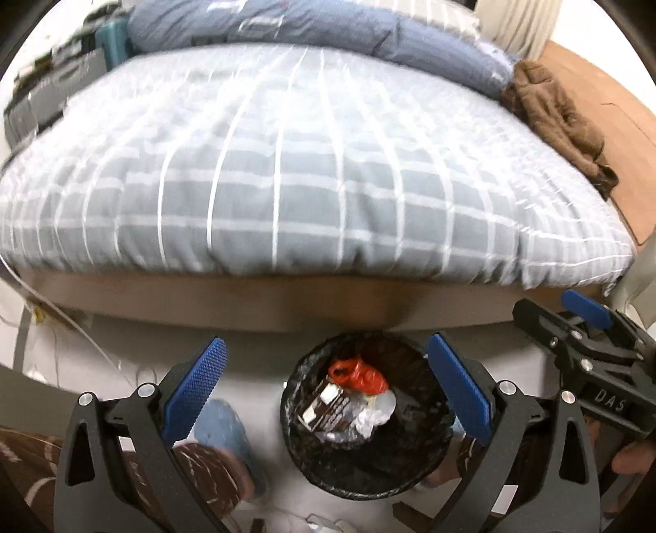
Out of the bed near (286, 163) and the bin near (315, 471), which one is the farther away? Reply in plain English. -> Measured from the camera, the farther of the bed near (286, 163) and the bin near (315, 471) is the bin.
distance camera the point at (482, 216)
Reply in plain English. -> The range from the camera to the point at (482, 216) is 19.9 cm.
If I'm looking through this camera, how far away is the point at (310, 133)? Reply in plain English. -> The estimated depth of the point at (310, 133) from the camera is 20.7 cm.
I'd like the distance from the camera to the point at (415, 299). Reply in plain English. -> The z-distance from the camera to the point at (415, 299) is 30.3 cm.
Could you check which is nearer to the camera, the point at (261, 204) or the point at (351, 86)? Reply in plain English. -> Between the point at (351, 86) and the point at (261, 204), the nearer to the camera turns out to be the point at (261, 204).
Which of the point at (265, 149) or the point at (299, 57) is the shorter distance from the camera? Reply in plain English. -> The point at (265, 149) and the point at (299, 57) differ in depth, and the closer of them is the point at (265, 149).
